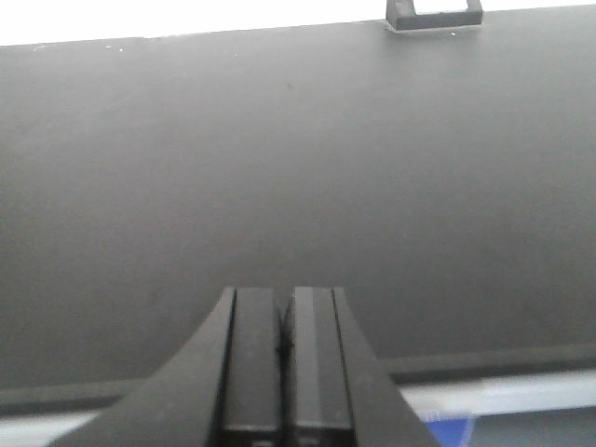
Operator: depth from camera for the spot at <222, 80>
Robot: 25.9 inches
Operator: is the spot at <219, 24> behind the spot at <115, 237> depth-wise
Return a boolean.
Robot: true
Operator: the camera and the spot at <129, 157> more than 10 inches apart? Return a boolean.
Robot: true
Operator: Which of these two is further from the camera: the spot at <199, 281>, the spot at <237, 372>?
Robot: the spot at <199, 281>
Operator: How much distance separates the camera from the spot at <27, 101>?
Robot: 24.6 inches
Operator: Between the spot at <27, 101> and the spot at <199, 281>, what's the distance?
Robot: 18.3 inches
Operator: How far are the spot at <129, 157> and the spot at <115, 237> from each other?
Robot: 5.6 inches
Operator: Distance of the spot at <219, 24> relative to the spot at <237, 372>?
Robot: 37.2 inches
